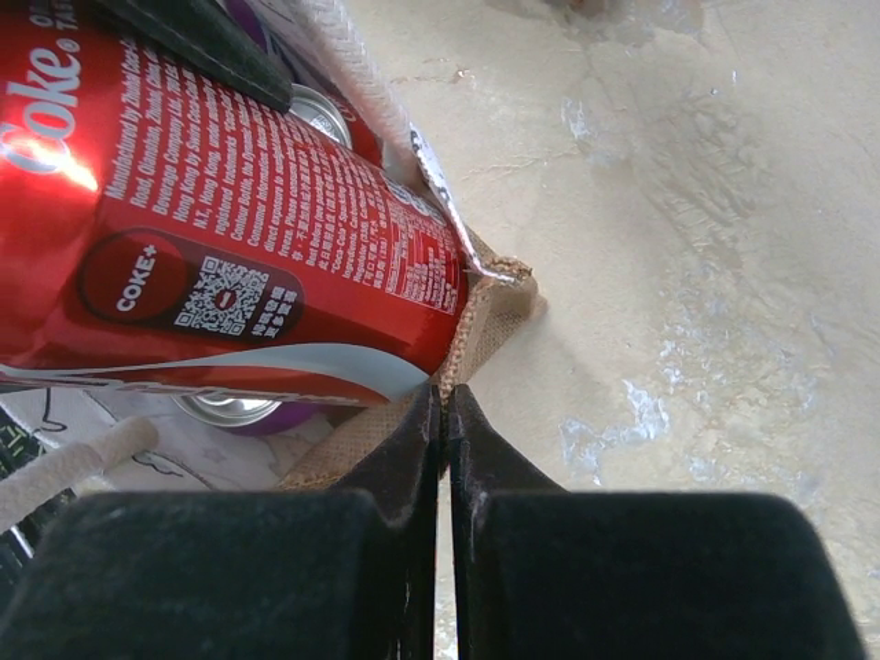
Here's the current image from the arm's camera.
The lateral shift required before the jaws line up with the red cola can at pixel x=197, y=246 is 38 millimeters left.
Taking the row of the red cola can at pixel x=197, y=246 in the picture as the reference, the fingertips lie below it.
